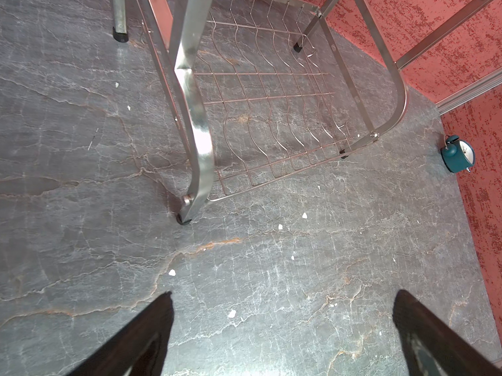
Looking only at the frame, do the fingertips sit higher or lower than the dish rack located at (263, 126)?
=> The fingertips are lower in the frame.
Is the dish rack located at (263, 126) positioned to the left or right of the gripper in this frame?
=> Left!
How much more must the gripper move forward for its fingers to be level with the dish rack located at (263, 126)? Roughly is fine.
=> It's 29cm.
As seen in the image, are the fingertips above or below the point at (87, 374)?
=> The fingertips appear above the point at (87, 374) in the image.
